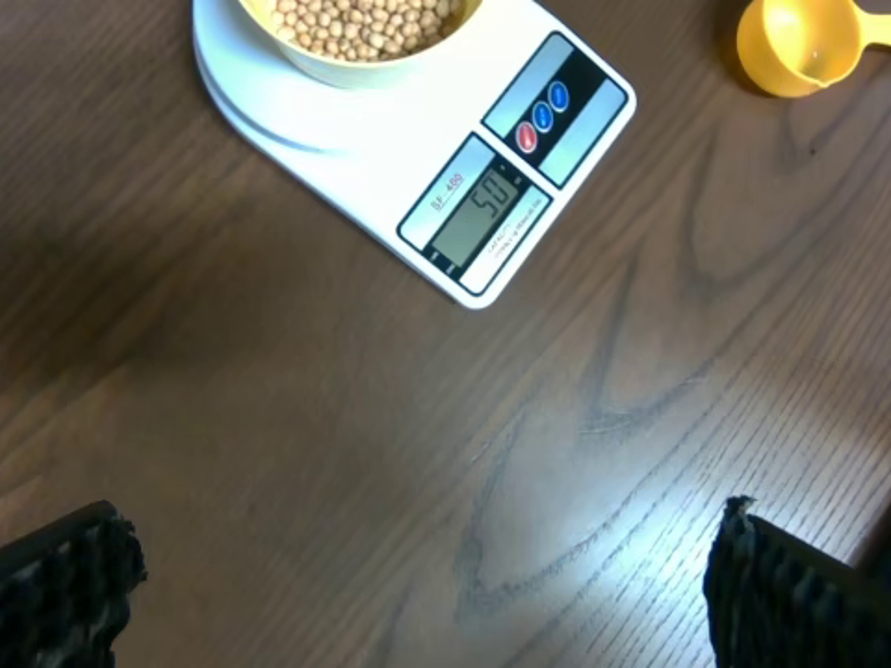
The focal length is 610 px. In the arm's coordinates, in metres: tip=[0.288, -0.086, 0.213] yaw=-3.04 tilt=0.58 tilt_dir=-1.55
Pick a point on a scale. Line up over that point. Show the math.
Scale: at (450, 156)
Where the gripper would land: (402, 451)
Gap right in the picture ≈ 0.021 m
Gap up in the picture ≈ 0.149 m
Picture right, in the arm's axes = (cos(yaw), sin(yaw)) = (cos(-3.04), sin(-3.04)) = (-0.995, -0.101)
Picture up, in the arm's axes = (-sin(yaw), cos(yaw)) = (0.101, -0.995)
Move = gap right · picture right + gap up · picture up = 0.021 · (-0.995, -0.101) + 0.149 · (0.101, -0.995) = (-0.006, -0.150) m
Target = tip + move = (0.288, -0.086) + (-0.006, -0.150) = (0.282, -0.236) m
Length of the move = √((-0.006)² + (-0.150)²) = 0.150 m
Already lined up (within 0.02 m)? 0.150 ≥ 0.02, so no
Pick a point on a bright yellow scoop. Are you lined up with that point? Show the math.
Bright yellow scoop: at (804, 38)
Where the gripper would land: (402, 451)
Gap right in the picture ≈ 0.223 m
Gap up in the picture ≈ 0.232 m
Picture right, in the arm's axes = (cos(yaw), sin(yaw)) = (cos(-3.04), sin(-3.04)) = (-0.995, -0.101)
Picture up, in the arm's axes = (-sin(yaw), cos(yaw)) = (0.101, -0.995)
Move = gap right · picture right + gap up · picture up = 0.223 · (-0.995, -0.101) + 0.232 · (0.101, -0.995) = (-0.198, -0.253) m
Target = tip + move = (0.288, -0.086) + (-0.198, -0.253) = (0.090, -0.339) m
Length of the move = √((-0.198)² + (-0.253)²) = 0.321 m
Lined up (within 0.02 m)? 0.321 ≥ 0.02, so no
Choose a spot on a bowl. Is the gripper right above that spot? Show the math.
Bowl: at (346, 75)
Where the gripper would land: (402, 451)
Gap right in the picture ≈ -0.028 m
Gap up in the picture ≈ 0.166 m
Picture right, in the arm's axes = (cos(yaw), sin(yaw)) = (cos(-3.04), sin(-3.04)) = (-0.995, -0.101)
Picture up, in the arm's axes = (-sin(yaw), cos(yaw)) = (0.101, -0.995)
Move = gap right · picture right + gap up · picture up = -0.028 · (-0.995, -0.101) + 0.166 · (0.101, -0.995) = (0.045, -0.162) m
Target = tip + move = (0.288, -0.086) + (0.045, -0.162) = (0.333, -0.248) m
Length of the move = √(0.045² + (-0.162)²) = 0.168 m
Lined up (within 0.02 m)? 0.168 ≥ 0.02, so no
